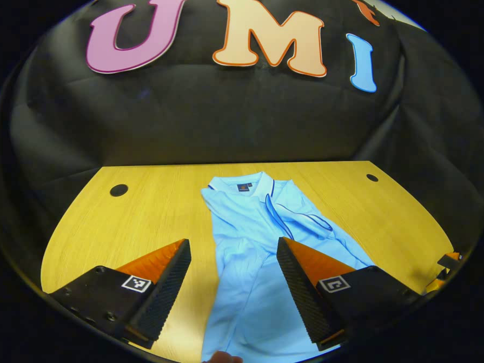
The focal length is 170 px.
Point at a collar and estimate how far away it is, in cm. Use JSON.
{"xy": [223, 183], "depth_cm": 45.5}
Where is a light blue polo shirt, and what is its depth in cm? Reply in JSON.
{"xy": [261, 208], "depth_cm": 37.0}
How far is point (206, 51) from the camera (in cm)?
32.9
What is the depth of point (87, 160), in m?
0.433
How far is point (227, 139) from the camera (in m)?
0.498
